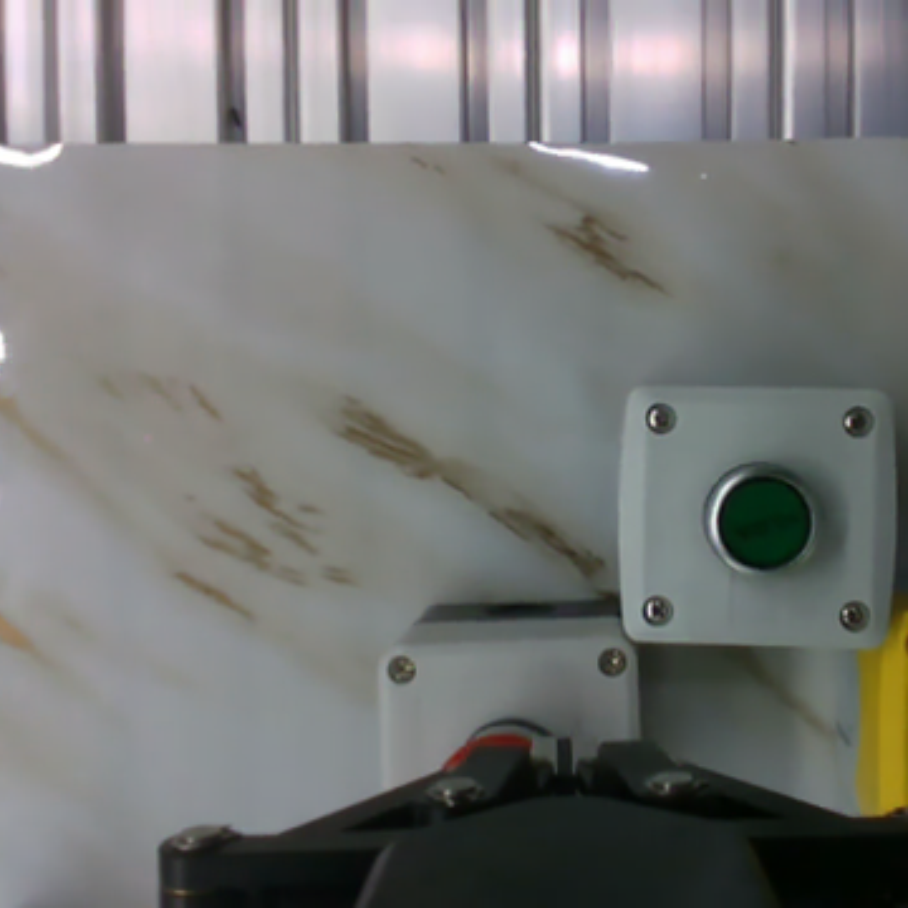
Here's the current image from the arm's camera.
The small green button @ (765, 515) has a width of 1.0 inches.
